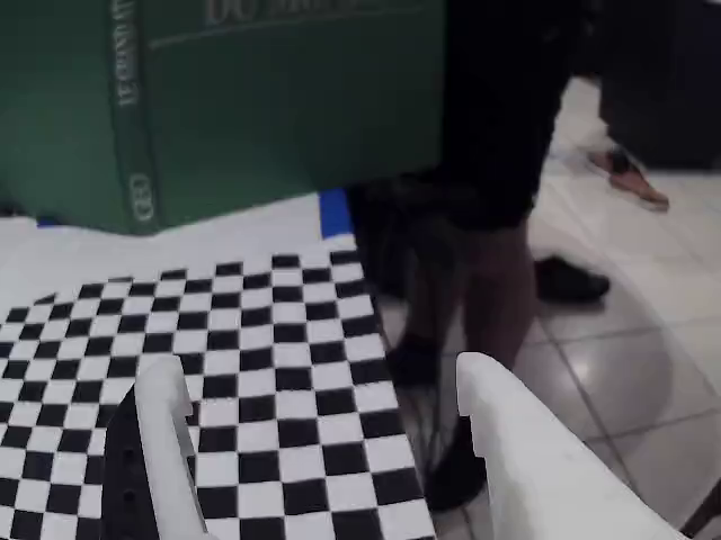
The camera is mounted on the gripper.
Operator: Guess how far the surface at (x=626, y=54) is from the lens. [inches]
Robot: 105.8 in.
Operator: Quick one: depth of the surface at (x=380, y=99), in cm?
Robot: 50.6 cm.
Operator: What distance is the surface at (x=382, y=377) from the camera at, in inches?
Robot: 12.7 in.
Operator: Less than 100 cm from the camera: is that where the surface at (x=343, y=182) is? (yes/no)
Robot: Yes.
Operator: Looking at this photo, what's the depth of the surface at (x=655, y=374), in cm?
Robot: 149.8 cm.
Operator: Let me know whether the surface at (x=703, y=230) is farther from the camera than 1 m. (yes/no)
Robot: Yes.
